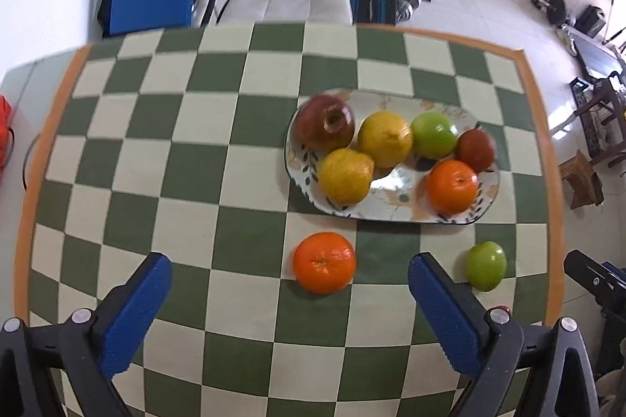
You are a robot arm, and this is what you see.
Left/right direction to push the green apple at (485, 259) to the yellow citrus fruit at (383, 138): left.
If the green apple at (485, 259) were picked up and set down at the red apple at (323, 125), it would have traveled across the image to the left.
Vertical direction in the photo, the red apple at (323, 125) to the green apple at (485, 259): down.
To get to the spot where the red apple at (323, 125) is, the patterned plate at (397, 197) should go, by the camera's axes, 9.0 centimeters to the left, 7.6 centimeters up and 3.3 centimeters back.
